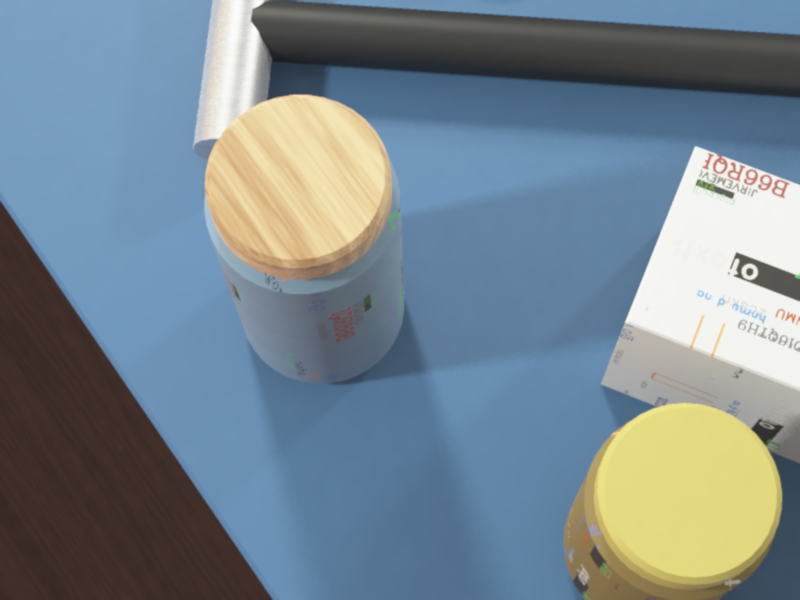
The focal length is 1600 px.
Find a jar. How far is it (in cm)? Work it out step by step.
Position in the image: (308, 236)
Opposite edges: (223, 270), (400, 206)
Size in pixels = √((400 − 223)² + (270 − 206)²) = 188 px
Real size ≈ 6.1 cm
Distance from the camera = focal length × real size ÷ size in pixels = 1600 × 6.1 ÷ 188 = 51.9 cm
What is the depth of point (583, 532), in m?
0.527
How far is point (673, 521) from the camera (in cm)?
49.4
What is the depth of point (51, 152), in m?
0.651
